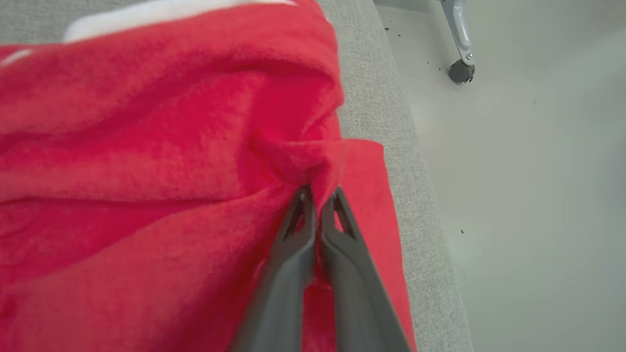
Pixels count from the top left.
1. Depth estimate for the spot at 427,51, please.
Options: 0.939 metres | 1.896 metres | 0.465 metres
0.939 metres
2. Tell me whether the spot at 540,92 is closer to the camera than the spot at 11,2.
Options: No | Yes
No
3. Is the spot at 406,32 located more distant from the camera compared to the spot at 472,261?
Options: No | Yes
Yes
4. Do you think the spot at 512,90 or the spot at 428,126 is closer to the camera?
Options: the spot at 428,126 | the spot at 512,90
the spot at 428,126
5. I'd like to know the distance between the spot at 512,90 and the spot at 428,126.
Options: 0.183 metres | 0.040 metres | 0.085 metres | 0.391 metres
0.391 metres
